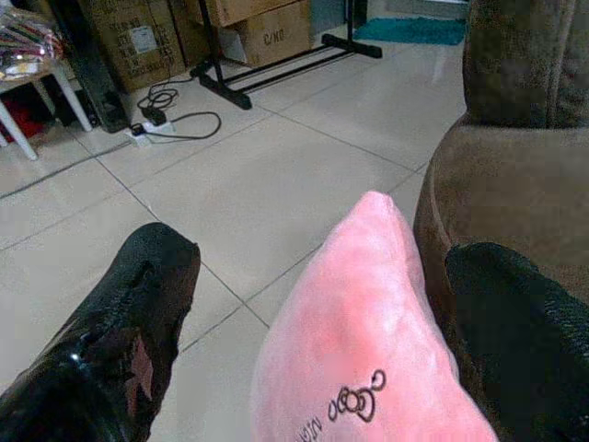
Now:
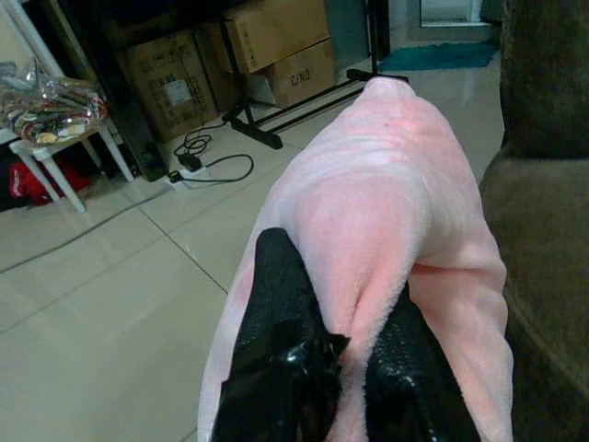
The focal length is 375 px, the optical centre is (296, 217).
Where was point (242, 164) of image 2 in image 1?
[209, 122]
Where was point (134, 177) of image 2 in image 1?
[93, 127]
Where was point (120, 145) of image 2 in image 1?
[77, 92]
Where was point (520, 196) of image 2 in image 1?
[470, 159]
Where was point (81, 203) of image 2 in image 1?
[32, 151]
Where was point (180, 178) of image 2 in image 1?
[143, 131]
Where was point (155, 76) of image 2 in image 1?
[119, 19]
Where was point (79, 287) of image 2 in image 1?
[30, 236]
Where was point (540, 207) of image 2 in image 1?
[486, 169]
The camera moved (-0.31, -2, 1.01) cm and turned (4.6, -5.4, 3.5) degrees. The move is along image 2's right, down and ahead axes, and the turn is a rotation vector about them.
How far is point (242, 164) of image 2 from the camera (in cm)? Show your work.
In image 1: (209, 122)
Lens distortion: small
With the camera's turn undone = (209, 122) rotated by (-4.6, 5.4, -3.5) degrees = (242, 159)
Disparity in y = 159 − 164 = -5 px, too small to triangulate
Estimated depth ≈ 127.2 cm
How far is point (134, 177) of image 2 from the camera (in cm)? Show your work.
In image 1: (93, 127)
Lens distortion: small
With the camera's turn undone = (93, 127) rotated by (-4.6, 5.4, -3.5) degrees = (135, 172)
Disparity in y = 172 − 177 = -5 px, too small to triangulate
Estimated depth ≈ 137.5 cm
